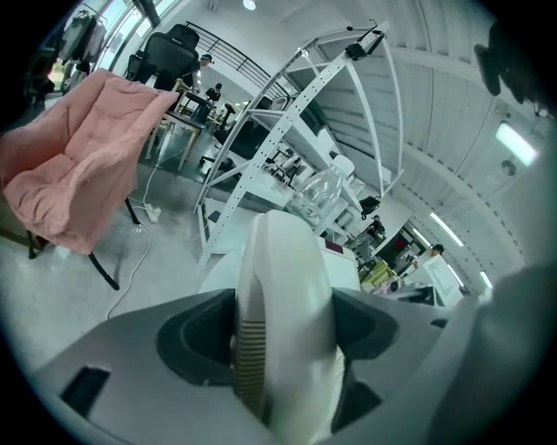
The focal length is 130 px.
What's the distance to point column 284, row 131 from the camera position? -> 0.486 m
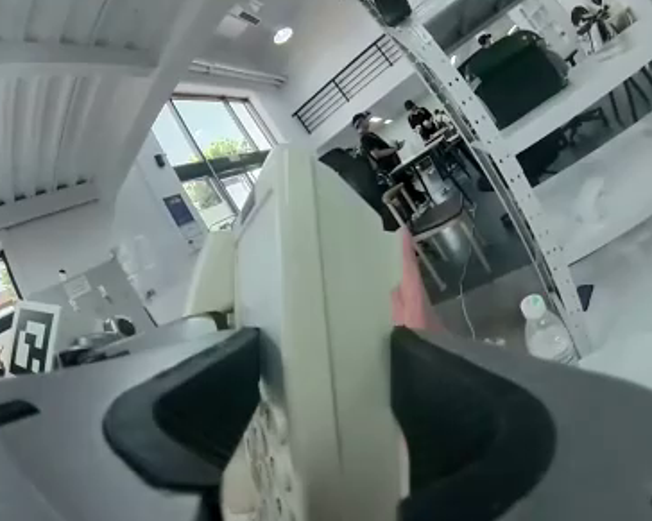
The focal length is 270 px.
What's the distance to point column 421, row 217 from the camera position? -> 1.730 m
